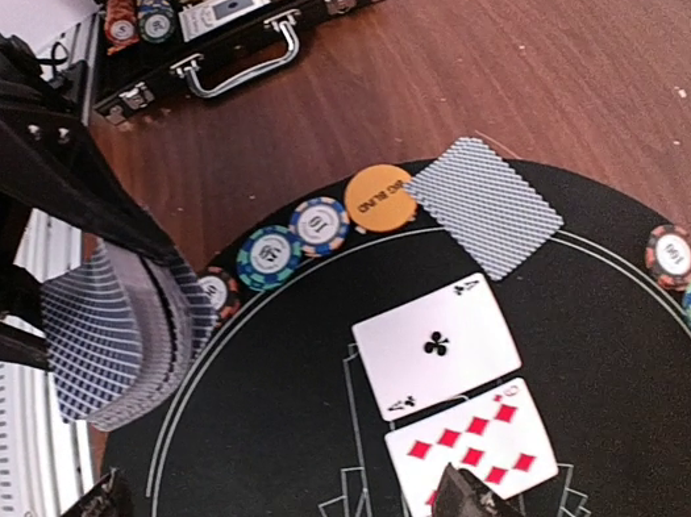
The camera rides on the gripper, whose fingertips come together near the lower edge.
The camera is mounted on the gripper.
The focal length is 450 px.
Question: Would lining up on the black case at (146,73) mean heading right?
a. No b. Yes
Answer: a

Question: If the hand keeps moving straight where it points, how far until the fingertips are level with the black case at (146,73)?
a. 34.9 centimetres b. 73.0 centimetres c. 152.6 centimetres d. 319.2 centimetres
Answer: a

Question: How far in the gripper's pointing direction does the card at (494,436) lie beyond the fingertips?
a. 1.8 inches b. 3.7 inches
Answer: b

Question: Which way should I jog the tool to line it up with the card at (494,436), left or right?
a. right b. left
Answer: a

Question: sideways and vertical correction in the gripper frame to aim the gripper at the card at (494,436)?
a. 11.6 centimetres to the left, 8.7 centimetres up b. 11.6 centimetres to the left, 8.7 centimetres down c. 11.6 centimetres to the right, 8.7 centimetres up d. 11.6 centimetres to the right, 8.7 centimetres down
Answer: d

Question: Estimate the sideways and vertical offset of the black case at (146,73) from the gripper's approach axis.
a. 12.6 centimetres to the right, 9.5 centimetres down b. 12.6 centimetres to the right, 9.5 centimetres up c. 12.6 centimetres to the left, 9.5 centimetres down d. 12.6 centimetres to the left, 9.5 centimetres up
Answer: d

